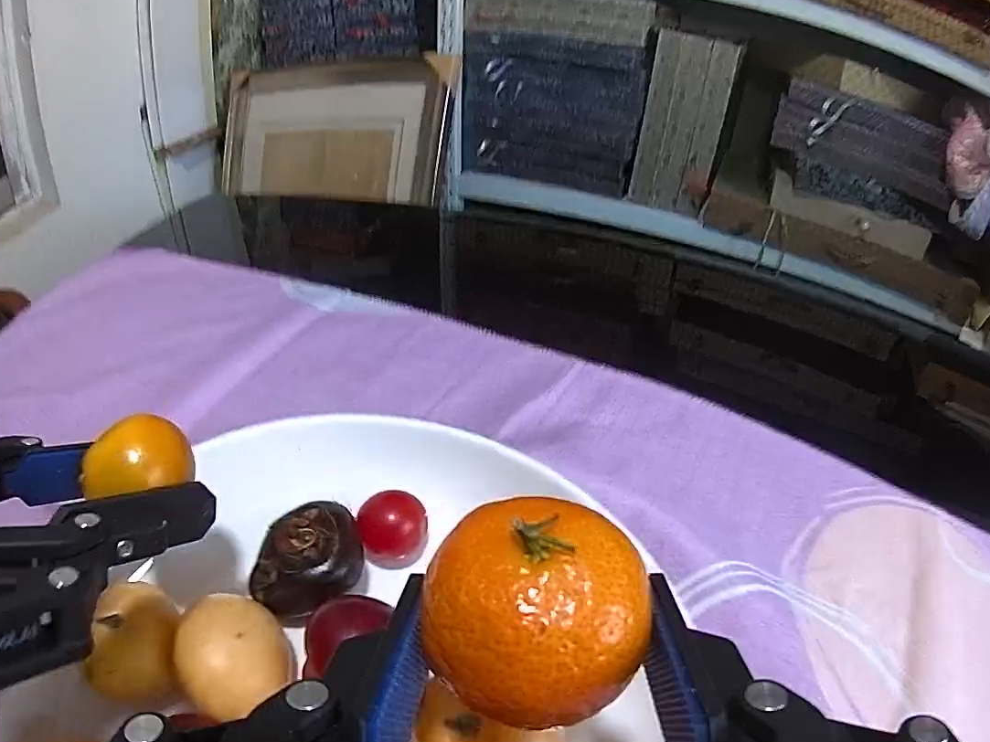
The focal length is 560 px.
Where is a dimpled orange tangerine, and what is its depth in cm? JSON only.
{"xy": [535, 639], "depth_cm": 9.1}
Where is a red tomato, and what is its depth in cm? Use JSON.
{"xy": [393, 519], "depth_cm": 20.7}
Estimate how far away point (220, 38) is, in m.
1.010
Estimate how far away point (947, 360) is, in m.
0.993
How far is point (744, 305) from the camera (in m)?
1.165
